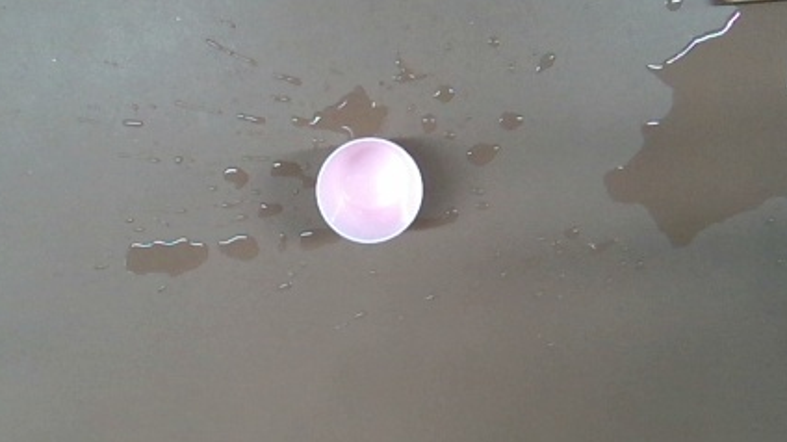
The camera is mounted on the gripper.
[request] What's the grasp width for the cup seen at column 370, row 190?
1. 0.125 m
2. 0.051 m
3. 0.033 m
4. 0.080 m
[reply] 4
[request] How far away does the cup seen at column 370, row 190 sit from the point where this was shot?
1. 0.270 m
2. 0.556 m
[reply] 2
